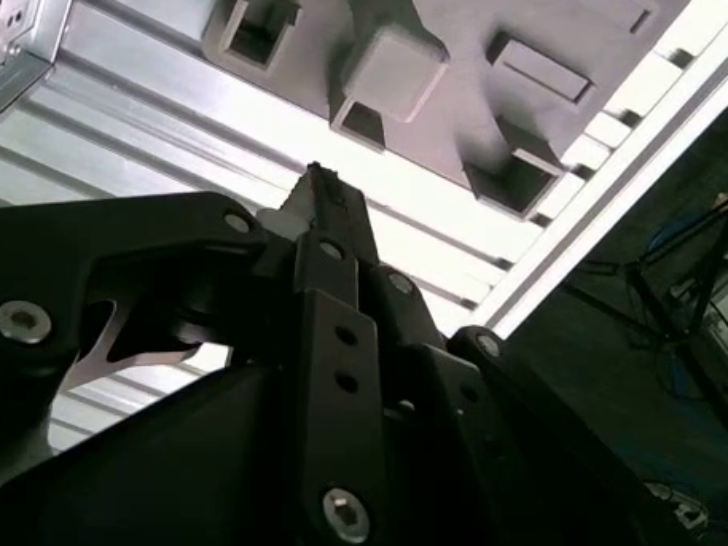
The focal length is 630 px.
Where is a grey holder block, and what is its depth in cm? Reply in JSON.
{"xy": [513, 190], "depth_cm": 36.9}
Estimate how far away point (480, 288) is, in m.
0.442
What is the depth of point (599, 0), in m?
0.314
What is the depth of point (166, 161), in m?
0.400
